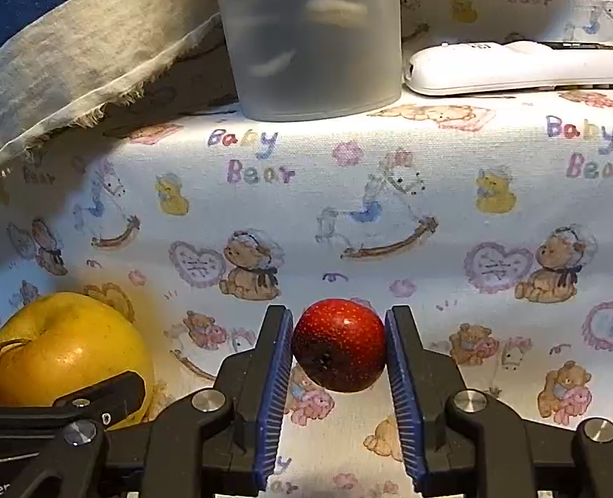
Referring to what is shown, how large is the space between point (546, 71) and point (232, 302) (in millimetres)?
187

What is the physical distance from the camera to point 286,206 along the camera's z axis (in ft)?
0.563

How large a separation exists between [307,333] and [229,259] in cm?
8.6

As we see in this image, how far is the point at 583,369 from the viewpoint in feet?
0.582

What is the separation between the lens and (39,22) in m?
0.131

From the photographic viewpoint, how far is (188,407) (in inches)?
3.12

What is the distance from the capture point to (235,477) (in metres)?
0.068

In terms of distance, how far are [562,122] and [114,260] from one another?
217 millimetres

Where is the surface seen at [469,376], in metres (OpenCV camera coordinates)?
(0.077, 0.063, 0.192)

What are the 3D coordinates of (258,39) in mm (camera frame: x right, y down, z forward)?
(-21, -84, 161)

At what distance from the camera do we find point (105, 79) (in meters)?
0.156

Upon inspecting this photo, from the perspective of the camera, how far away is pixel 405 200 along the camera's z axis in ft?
0.524

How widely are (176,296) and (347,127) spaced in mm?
120

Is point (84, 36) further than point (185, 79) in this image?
No

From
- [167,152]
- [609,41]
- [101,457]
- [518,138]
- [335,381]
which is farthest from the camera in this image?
[609,41]

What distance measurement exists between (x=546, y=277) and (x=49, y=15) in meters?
0.232

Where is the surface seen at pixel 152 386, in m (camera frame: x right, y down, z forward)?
(-0.084, 0.076, 0.220)

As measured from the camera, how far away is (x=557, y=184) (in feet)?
0.468

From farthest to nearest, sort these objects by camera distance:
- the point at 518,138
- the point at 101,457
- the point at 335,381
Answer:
the point at 518,138 → the point at 335,381 → the point at 101,457

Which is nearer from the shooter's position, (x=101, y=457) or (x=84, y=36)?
(x=101, y=457)

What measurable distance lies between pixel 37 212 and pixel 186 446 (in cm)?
20.2

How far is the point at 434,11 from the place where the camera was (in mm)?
226

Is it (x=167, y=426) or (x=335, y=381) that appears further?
(x=335, y=381)
